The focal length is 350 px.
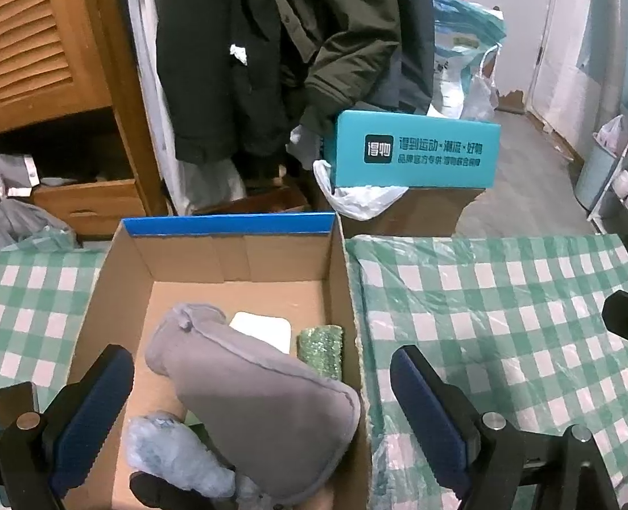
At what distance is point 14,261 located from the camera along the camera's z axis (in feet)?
1.278

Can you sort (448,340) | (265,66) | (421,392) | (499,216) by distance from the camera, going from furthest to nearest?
(499,216) → (265,66) → (448,340) → (421,392)

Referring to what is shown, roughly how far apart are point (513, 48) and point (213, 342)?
1936mm

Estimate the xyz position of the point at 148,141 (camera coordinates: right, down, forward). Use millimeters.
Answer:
(-393, -279, 744)

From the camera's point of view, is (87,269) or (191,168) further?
(191,168)

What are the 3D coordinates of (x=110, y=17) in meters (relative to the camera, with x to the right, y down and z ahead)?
(-0.388, -0.486, 0.492)

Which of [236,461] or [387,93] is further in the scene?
[387,93]

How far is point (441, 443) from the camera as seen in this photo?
7.5 centimetres

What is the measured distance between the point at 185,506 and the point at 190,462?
0.054 m

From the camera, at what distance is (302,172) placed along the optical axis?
90.3 cm

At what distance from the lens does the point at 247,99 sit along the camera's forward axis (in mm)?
562

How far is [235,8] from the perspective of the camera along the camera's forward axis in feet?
1.525

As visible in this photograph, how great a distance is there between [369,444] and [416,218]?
581 millimetres

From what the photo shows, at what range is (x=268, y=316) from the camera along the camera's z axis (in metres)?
0.384

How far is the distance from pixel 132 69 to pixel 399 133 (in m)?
0.581

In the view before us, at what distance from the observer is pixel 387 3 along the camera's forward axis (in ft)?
1.379

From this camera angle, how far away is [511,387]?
13.75 inches

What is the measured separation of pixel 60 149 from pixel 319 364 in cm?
98.2

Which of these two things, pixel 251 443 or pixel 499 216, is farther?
pixel 499 216

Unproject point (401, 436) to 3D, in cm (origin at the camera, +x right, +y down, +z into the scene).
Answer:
(9.0, 17.3, 29.7)

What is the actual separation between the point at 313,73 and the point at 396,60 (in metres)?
0.153

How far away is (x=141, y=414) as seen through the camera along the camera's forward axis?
297 millimetres

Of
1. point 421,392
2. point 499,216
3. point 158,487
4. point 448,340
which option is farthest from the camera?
point 499,216
